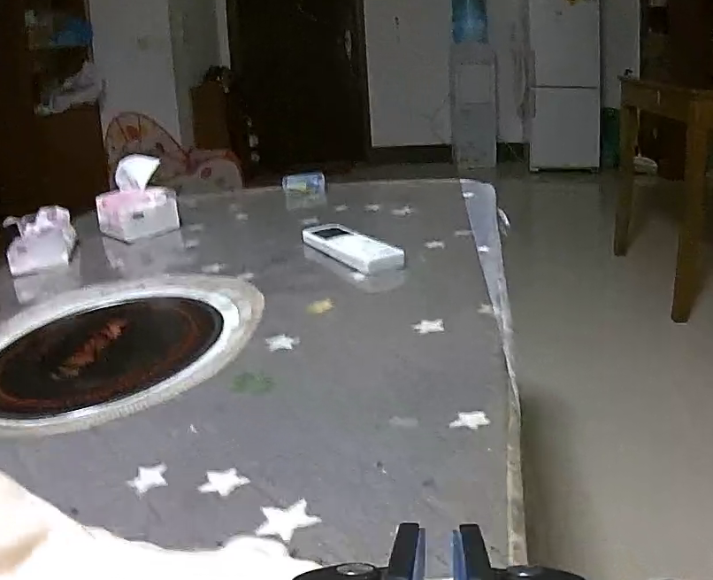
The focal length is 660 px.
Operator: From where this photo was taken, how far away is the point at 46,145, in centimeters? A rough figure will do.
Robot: 369 cm.
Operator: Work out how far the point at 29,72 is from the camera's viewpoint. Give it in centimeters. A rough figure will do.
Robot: 343 cm.
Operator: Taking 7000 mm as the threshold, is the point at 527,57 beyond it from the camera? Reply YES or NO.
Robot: NO.
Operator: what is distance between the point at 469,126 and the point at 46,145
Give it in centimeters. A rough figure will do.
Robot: 290 cm.
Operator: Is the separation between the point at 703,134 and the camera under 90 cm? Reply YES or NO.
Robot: NO.
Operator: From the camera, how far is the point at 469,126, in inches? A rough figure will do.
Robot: 184 in.
